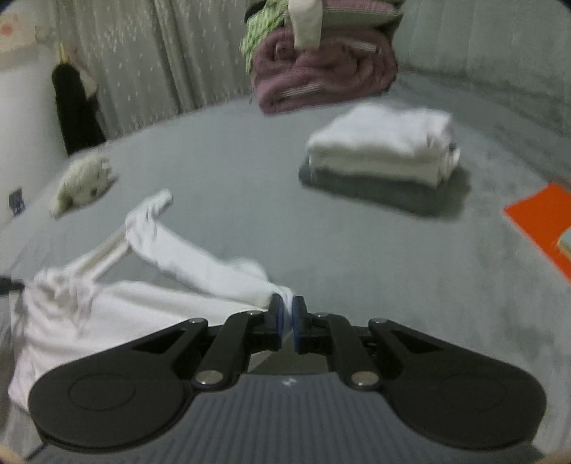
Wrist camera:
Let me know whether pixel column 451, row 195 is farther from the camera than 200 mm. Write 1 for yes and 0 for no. 1
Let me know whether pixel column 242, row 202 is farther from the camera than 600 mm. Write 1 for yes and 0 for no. 0
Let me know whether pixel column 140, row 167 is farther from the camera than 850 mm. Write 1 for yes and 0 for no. 0
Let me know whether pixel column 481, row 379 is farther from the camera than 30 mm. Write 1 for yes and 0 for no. 1
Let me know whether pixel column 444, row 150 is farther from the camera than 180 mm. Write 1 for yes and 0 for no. 1
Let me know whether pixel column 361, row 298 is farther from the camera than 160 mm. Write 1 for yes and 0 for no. 1
